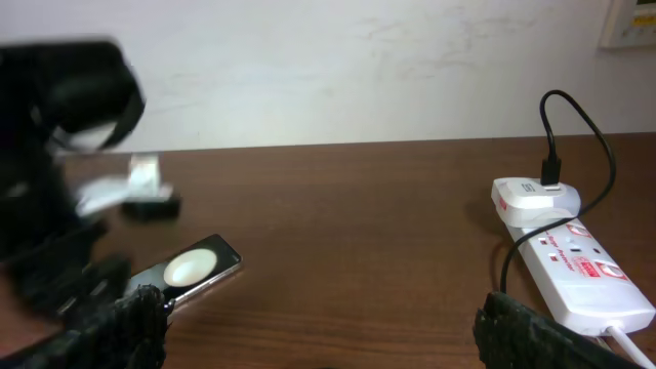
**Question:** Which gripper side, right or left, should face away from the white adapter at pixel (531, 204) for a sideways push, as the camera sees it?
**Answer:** Left

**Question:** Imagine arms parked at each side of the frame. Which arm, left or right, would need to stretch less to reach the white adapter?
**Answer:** Right

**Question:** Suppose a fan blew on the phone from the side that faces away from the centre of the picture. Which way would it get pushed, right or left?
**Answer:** Right

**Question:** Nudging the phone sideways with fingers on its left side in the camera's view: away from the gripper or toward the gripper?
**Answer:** Toward the gripper

